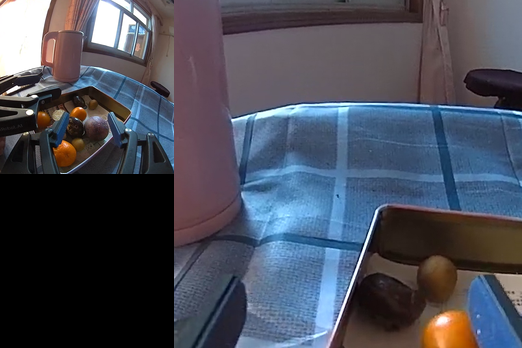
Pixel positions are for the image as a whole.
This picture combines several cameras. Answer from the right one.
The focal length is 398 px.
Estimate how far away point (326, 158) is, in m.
0.397
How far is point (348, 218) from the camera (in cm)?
32.8
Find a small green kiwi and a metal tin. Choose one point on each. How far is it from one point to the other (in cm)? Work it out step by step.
Small green kiwi: pixel (437, 278), depth ≈ 23.5 cm
Metal tin: pixel (484, 228), depth ≈ 25.0 cm
Gap in the image plane ≈ 4.5 cm
Depth gap = 25.0 - 23.5 = 1.5 cm
Total distance = sqrt(gap in the image plane^2 + depth gap^2) = sqrt(4.5^2 + 1.5^2) = 4.7 cm
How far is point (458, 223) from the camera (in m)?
0.252
